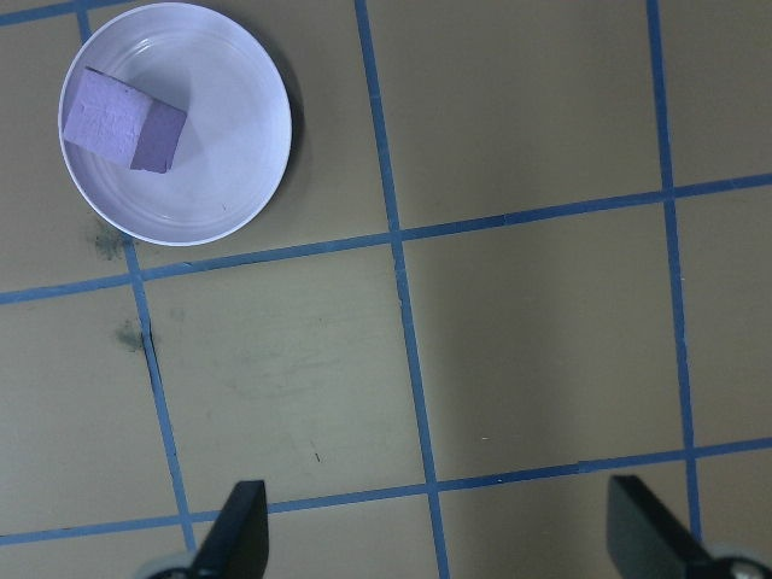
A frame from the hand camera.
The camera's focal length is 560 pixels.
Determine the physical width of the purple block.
5.8 cm
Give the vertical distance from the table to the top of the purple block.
6.6 cm
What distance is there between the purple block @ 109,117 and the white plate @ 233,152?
10.1 cm
